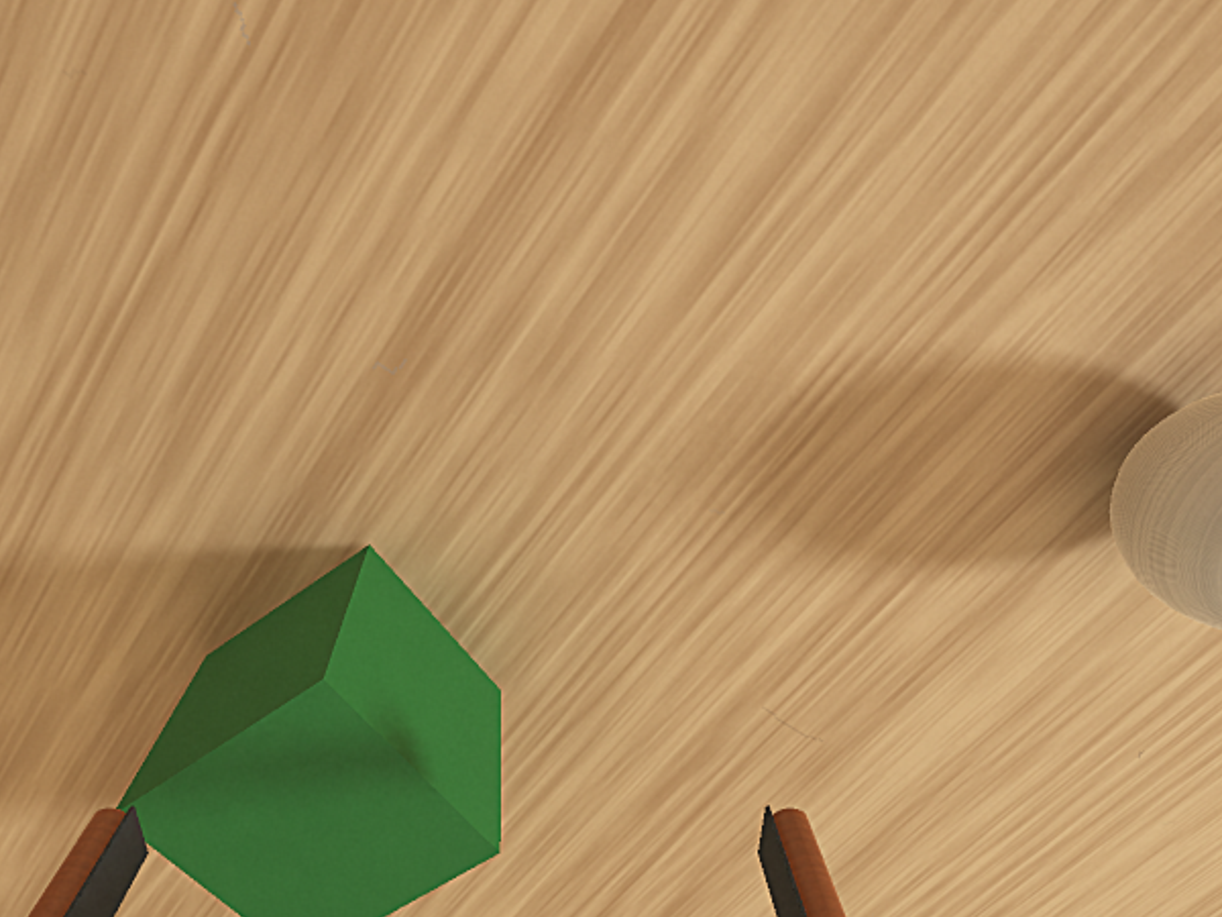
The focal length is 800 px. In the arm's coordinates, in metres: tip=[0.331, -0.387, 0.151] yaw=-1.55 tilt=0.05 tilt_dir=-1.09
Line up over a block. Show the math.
Block: at (328, 763)
Spot straight below the gripper: (469, 600)
Gap right in the image ≈ -0.024 m
Gap up in the image ≈ -0.003 m
Image right, in the arm's axes = (cos(yaw), sin(yaw)) = (cos(-1.55), sin(-1.55)) = (0.021, -1.000)
Image up, in the arm's axes = (-sin(yaw), cos(yaw)) = (1.000, 0.021)
Move = gap right * image right + gap up * image up = -0.024 * (0.021, -1.000) + (-0.003) * (1.000, 0.021) = (-0.004, 0.024) m
Target = tip + move = (0.331, -0.387) + (-0.004, 0.024) = (0.327, -0.363) m
Distance to move = sqrt((-0.004)^2 + 0.024^2) = 0.024 m
Lined up before moving (within 0.02 m)? 0.024 >= 0.02, so no
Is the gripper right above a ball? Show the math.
Ball: at (1204, 510)
Spot straight below the gripper: (469, 600)
Gap right in the image ≈ 0.140 m
Gap up in the image ≈ 0.038 m
Image right, in the arm's axes = (cos(yaw), sin(yaw)) = (cos(-1.55), sin(-1.55)) = (0.021, -1.000)
Image up, in the arm's axes = (-sin(yaw), cos(yaw)) = (1.000, 0.021)
Move = gap right * image right + gap up * image up = 0.140 * (0.021, -1.000) + 0.038 * (1.000, 0.021) = (0.041, -0.139) m
Target = tip + move = (0.331, -0.387) + (0.041, -0.139) = (0.372, -0.526) m
Distance to move = sqrt(0.041^2 + (-0.139)^2) = 0.145 m
Lined up (within 0.02 m)? 0.145 >= 0.02, so no
